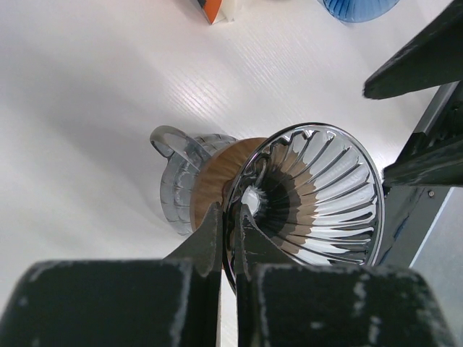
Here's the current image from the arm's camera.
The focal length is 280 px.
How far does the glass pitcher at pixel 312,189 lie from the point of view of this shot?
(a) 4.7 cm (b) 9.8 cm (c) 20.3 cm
(c) 20.3 cm
